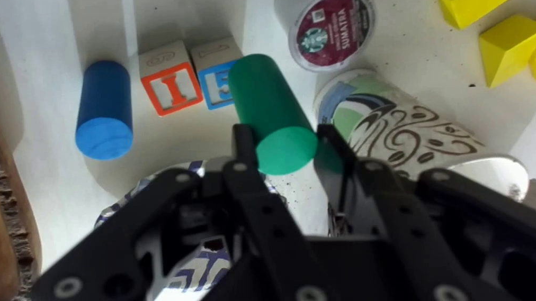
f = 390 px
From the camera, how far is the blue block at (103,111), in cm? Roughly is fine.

20 cm

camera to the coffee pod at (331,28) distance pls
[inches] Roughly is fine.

8 in

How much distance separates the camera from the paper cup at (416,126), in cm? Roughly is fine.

21 cm

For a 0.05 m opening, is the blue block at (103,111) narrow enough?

yes

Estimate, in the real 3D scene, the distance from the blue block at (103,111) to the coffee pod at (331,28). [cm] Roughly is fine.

13 cm

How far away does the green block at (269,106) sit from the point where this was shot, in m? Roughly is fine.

0.17 m

